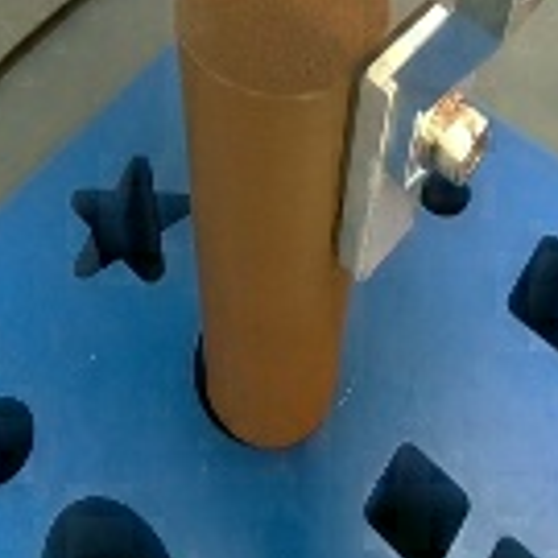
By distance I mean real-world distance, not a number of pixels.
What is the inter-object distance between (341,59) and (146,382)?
0.364 feet

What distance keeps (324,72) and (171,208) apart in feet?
0.428

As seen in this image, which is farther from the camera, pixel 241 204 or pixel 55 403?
pixel 55 403

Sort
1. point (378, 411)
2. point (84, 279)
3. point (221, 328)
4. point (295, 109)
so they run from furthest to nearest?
point (84, 279) > point (378, 411) > point (221, 328) > point (295, 109)

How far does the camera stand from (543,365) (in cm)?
20.2

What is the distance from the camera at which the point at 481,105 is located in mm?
325

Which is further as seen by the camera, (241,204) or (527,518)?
(527,518)

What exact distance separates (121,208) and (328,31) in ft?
0.458

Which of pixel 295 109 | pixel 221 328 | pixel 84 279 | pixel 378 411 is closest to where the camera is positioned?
pixel 295 109

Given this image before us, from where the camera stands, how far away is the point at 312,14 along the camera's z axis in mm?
125

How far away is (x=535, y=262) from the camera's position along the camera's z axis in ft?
0.751

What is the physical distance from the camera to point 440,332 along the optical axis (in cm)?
20.7

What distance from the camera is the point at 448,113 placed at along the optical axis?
0.119 meters

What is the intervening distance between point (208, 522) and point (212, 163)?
0.276 feet

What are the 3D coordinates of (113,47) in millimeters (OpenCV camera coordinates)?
(-90, -94, 349)

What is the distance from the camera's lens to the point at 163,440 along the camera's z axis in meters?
0.191

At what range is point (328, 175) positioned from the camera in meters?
0.131

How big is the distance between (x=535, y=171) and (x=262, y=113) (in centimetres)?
15.3

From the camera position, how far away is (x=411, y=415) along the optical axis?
0.638 ft

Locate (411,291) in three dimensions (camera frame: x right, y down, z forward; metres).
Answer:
(0.043, 0.003, 0.215)

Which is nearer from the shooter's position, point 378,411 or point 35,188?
point 378,411

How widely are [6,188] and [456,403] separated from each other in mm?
221

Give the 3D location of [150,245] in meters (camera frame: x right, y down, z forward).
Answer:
(-0.051, -0.010, 0.258)
